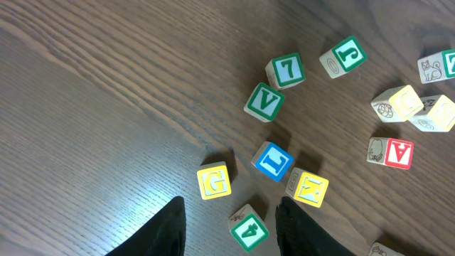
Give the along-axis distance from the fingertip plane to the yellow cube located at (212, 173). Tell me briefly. 11.6cm along the approach axis.
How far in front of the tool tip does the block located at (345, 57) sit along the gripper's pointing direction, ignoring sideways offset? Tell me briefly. Roughly 17.7cm.
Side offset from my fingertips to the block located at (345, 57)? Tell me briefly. Estimate: 12.1cm right.
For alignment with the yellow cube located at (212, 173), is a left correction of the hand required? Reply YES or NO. YES
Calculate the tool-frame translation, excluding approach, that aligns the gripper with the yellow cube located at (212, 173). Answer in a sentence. It's 1.6cm left and 6.9cm down.
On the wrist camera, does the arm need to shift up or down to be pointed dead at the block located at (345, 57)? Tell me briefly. Up.
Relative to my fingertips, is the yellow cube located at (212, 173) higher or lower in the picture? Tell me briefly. In the picture, the yellow cube located at (212, 173) appears higher than the fingertips.
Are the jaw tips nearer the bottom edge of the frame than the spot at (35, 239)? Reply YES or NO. NO.
